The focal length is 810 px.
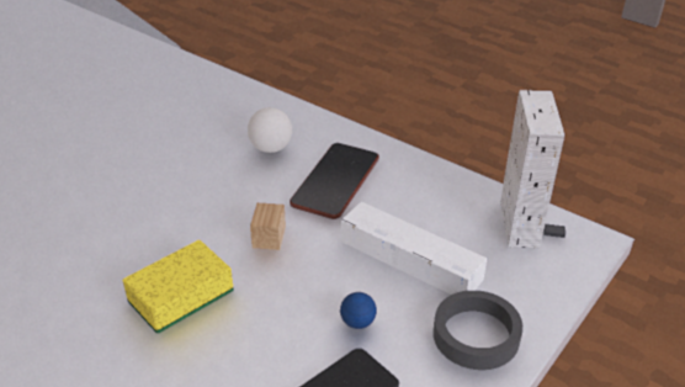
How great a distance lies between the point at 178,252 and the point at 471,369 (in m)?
0.371

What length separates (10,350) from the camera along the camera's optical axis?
2.952ft

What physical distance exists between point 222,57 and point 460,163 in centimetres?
92.8

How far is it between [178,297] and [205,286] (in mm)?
35

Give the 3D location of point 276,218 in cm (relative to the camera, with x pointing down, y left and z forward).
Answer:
(3.2, 8.3, 101.7)

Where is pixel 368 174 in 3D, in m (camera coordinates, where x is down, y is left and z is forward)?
(-0.027, -0.038, 1.148)

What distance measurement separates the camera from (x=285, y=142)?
3.828 ft

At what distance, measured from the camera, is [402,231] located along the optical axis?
3.282 feet

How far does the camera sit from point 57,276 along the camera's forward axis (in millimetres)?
991

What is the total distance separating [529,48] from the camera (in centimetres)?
275.3

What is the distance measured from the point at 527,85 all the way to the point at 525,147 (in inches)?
66.60

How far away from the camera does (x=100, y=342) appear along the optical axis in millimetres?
910

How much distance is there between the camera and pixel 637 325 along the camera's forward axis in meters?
1.784

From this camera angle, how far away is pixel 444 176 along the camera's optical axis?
1.148m

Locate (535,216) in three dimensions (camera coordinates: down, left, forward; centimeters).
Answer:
(2.8, -23.9, 99.8)

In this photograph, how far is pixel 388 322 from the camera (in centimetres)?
93.4
